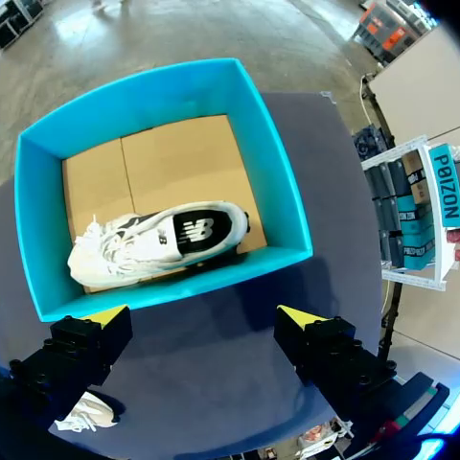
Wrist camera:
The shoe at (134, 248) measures 7 cm across.
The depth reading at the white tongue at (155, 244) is 24 cm.
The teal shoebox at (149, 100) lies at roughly 26 cm from the camera.
